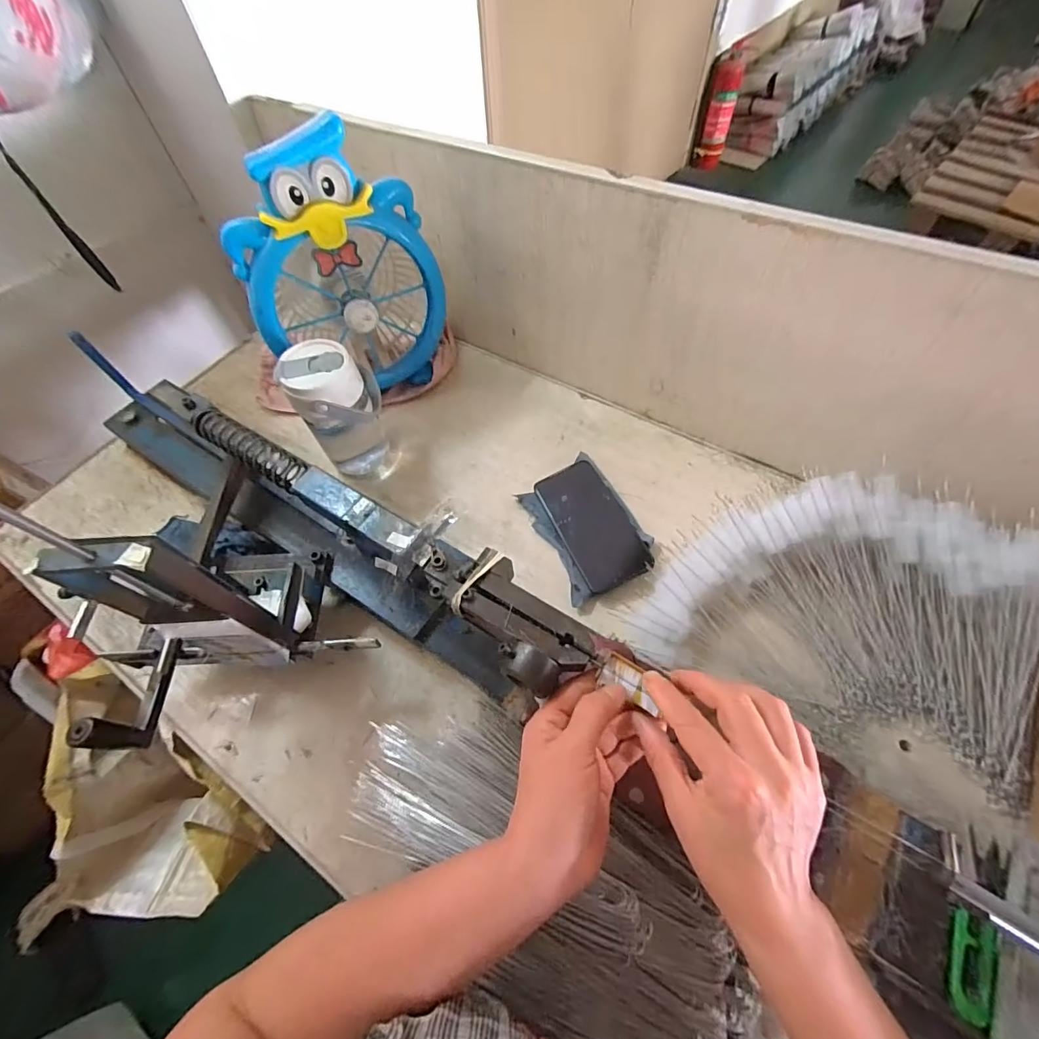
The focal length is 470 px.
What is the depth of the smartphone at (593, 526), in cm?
54.3
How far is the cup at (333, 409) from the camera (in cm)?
56.1
